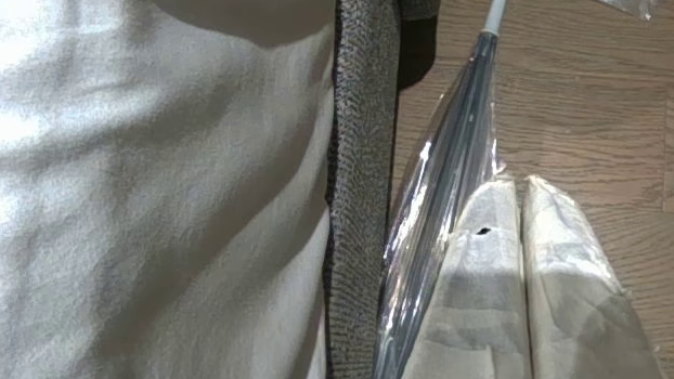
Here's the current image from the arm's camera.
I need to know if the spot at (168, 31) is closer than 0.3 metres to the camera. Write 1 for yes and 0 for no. 1
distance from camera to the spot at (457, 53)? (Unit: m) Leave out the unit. 0.671
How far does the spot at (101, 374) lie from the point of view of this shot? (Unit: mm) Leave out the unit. 184
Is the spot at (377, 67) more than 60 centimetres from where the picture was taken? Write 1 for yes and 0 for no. 0
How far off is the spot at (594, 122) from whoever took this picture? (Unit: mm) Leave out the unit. 654
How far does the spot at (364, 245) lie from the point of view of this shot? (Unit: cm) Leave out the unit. 39.1
